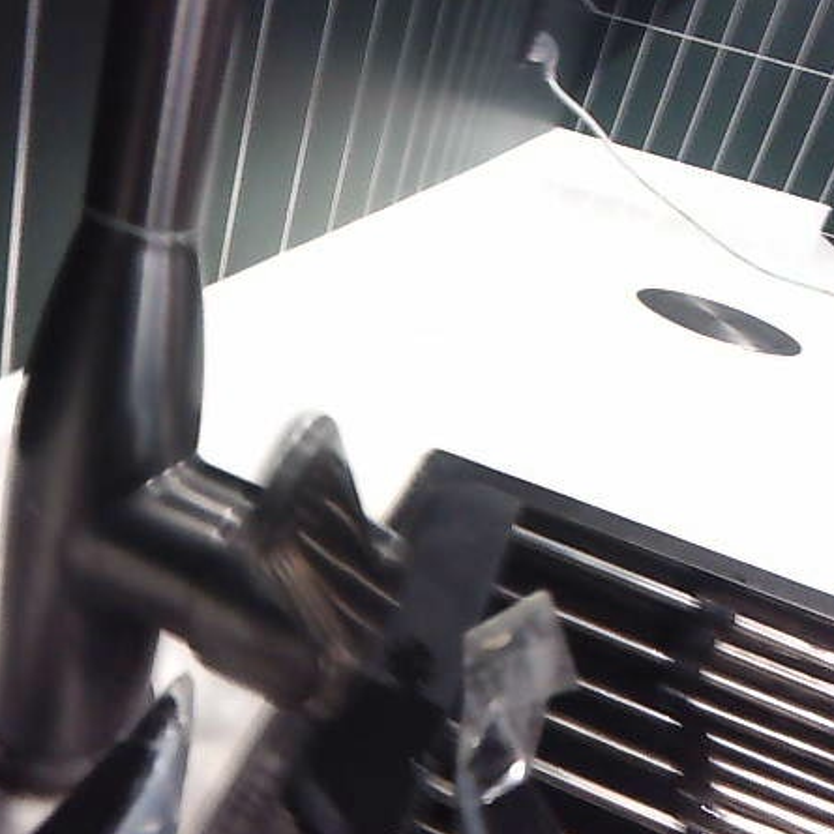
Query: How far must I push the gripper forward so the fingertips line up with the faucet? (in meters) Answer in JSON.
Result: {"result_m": 0.078}
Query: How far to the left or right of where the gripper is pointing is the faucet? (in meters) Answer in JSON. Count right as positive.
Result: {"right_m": -0.049}
